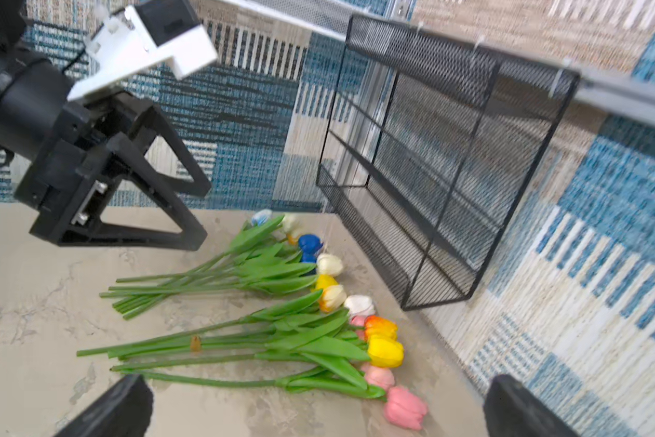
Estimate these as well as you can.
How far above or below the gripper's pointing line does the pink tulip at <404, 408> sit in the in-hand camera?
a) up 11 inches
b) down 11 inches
b

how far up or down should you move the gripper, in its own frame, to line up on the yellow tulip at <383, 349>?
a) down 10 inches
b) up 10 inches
a

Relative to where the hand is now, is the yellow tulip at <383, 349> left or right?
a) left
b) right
b

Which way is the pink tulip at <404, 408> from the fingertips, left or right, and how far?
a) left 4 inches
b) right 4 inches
b

